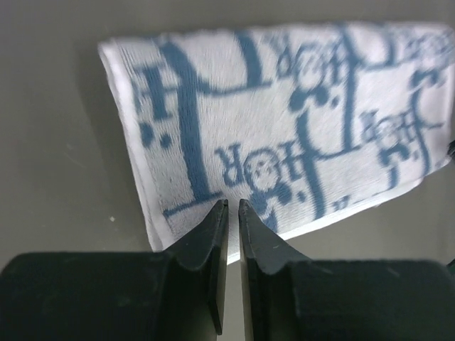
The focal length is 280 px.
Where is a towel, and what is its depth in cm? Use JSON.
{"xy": [315, 122], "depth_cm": 17.7}
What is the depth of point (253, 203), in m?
0.163
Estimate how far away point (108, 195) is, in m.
0.152
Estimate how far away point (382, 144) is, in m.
0.209
